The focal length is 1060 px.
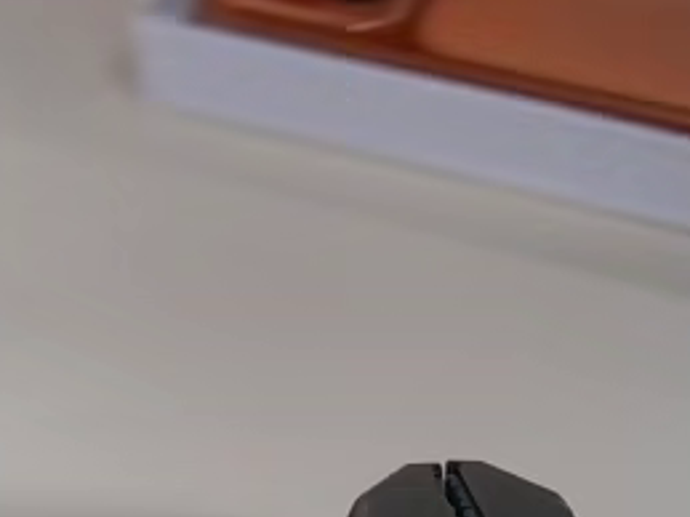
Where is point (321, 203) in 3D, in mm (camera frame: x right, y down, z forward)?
(-5, -10, 208)

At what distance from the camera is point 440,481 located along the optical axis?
89 mm

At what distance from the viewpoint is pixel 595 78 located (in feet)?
0.69

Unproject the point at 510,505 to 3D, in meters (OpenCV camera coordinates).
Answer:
(0.013, 0.019, 0.080)

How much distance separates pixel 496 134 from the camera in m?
0.21

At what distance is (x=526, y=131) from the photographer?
207 millimetres

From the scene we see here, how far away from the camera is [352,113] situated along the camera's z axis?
0.22 m

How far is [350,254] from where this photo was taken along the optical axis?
7.80 inches

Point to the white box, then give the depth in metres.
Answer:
(614, 177), 0.208 metres

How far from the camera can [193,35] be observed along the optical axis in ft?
0.72

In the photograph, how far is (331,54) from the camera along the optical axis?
0.693 feet
